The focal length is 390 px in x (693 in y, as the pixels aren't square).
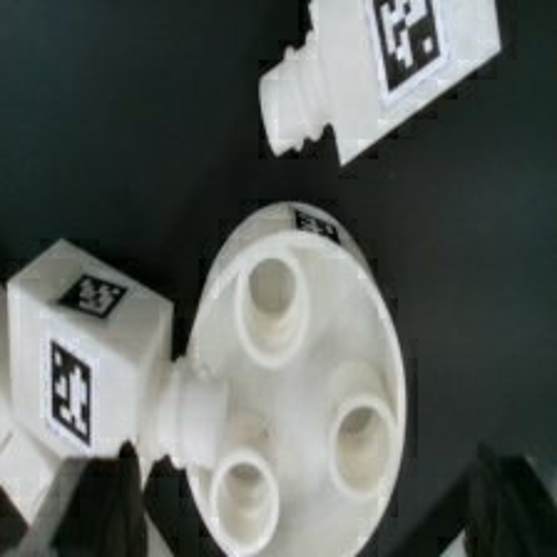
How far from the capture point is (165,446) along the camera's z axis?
15.0 centimetres

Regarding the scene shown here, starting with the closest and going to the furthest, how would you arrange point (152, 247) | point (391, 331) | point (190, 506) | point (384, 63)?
point (384, 63) < point (391, 331) < point (152, 247) < point (190, 506)

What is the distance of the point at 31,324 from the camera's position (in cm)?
15.3

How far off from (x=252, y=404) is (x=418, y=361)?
0.09 meters

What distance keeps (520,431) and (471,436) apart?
0.03 meters

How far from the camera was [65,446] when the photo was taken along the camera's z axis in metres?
0.16

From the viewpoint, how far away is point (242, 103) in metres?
0.18

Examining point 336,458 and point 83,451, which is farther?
point 336,458

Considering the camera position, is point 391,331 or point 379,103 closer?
point 379,103

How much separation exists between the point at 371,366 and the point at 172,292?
99mm

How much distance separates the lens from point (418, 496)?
22.1cm

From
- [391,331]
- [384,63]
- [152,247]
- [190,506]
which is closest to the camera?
[384,63]

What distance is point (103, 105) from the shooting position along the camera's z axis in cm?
17.6

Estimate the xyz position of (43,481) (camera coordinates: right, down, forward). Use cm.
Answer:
(-10.7, 5.2, 17.6)

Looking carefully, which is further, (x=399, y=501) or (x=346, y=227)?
(x=399, y=501)

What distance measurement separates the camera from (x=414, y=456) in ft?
0.71

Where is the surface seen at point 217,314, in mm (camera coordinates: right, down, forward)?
(-28, 10, 171)

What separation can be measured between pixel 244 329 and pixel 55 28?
10.9 centimetres

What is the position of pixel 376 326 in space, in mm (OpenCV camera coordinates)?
(43, 14, 179)

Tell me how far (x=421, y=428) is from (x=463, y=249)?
0.06m

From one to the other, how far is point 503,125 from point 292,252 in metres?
0.11

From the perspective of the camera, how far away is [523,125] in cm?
18.4

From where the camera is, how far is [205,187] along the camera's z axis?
18.4 centimetres
